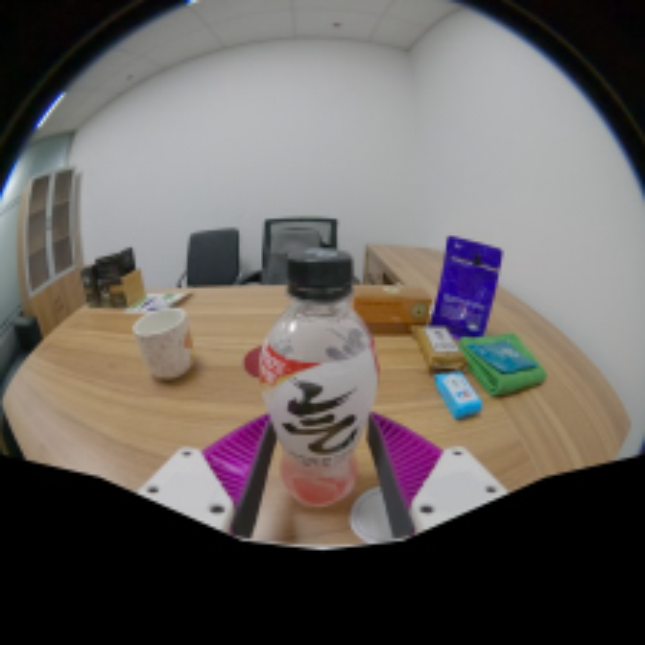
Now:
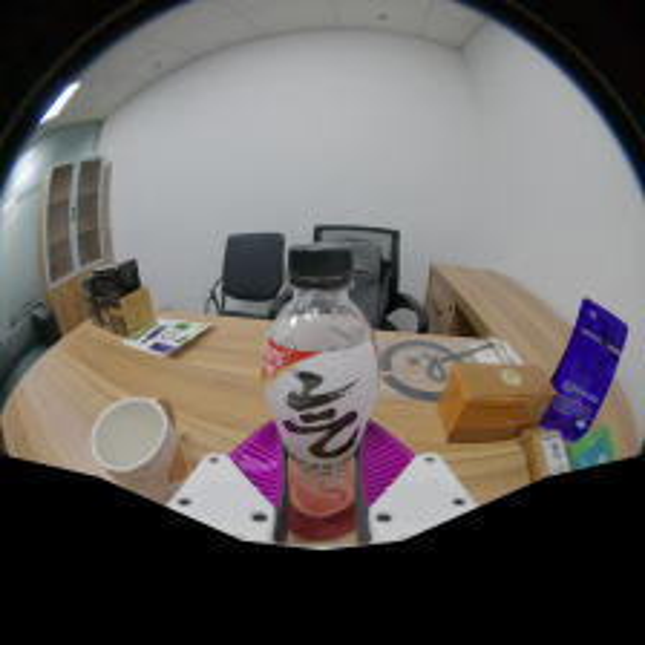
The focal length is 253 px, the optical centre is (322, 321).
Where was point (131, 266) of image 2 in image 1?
[128, 252]
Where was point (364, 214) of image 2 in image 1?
[308, 207]
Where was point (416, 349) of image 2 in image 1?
hidden
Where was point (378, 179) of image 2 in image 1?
[320, 176]
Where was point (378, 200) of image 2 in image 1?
[320, 194]
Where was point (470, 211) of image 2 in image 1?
[404, 198]
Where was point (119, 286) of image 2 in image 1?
[119, 268]
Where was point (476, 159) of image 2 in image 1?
[410, 152]
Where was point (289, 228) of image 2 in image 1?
[242, 223]
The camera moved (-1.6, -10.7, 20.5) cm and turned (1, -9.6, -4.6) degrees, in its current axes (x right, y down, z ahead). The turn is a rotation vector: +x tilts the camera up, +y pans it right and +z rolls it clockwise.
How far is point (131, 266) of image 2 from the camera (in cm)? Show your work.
Match in image 1: (128, 252)
Lens distortion: too large to triangulate
Estimated depth ≈ 42.9 cm
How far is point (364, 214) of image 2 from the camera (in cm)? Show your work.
Match in image 1: (308, 207)
Lens distortion: too large to triangulate
Estimated depth ≈ 138.4 cm
